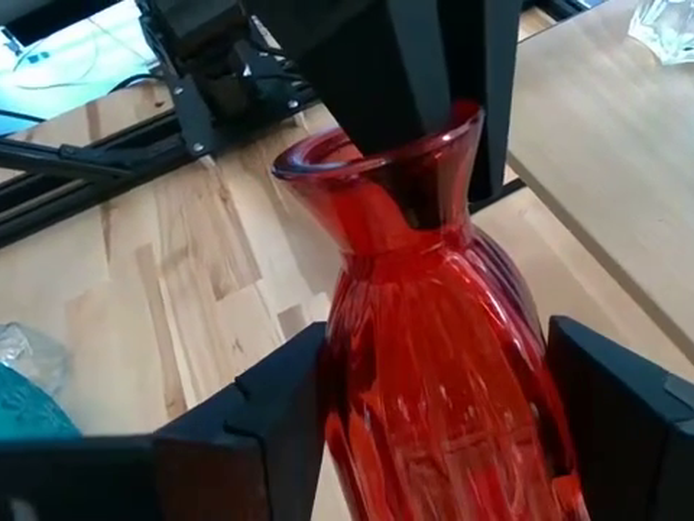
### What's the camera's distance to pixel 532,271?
Its depth is about 36 centimeters.

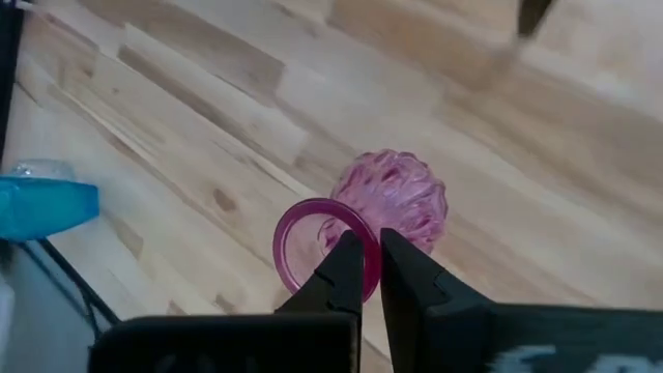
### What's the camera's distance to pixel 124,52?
Its depth is about 40 centimeters.

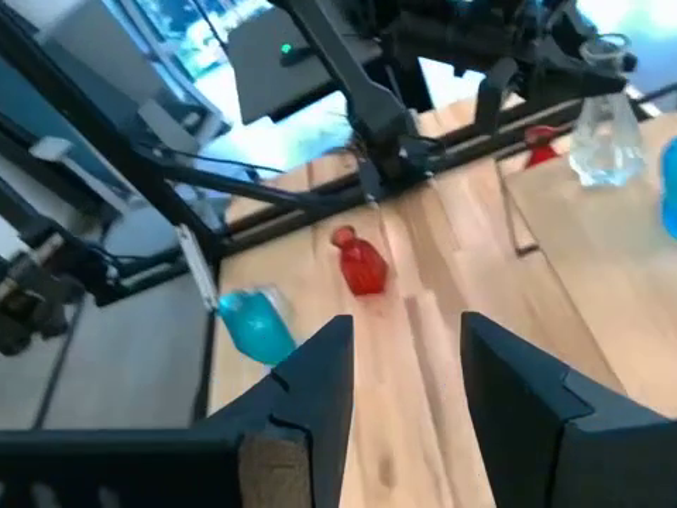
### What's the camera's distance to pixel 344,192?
Its depth is about 82 centimeters.

